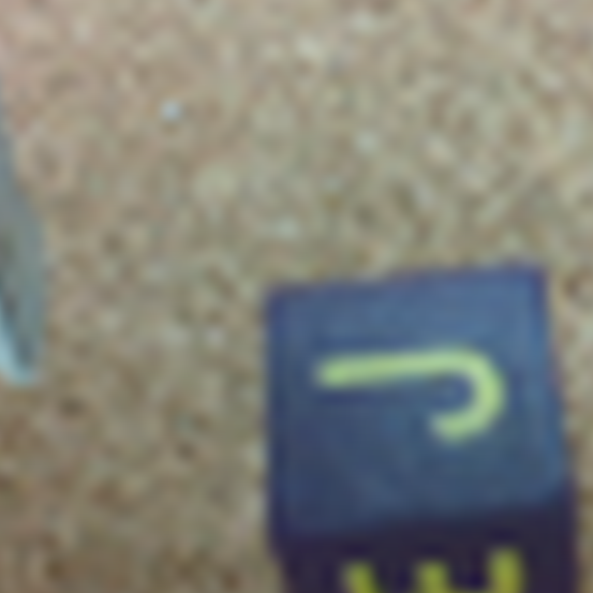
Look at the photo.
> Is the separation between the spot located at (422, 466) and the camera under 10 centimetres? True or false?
false
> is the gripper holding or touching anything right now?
Nothing that I can see
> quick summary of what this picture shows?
A blurry close-up of a blue-purple block with yellow markings, including a J-like one on top, on a speckled tan cork-like surface, with part of a greyish object at the left edge.
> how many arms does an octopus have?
Eight arms
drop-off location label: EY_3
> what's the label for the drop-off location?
The drop-off location label is EY_3.
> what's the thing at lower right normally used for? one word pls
Play
